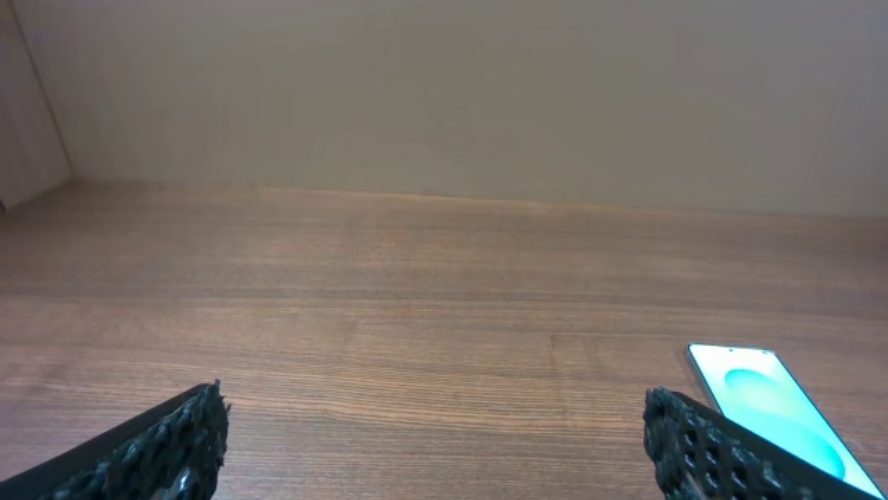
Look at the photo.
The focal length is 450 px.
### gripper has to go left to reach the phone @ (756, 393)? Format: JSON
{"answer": false}

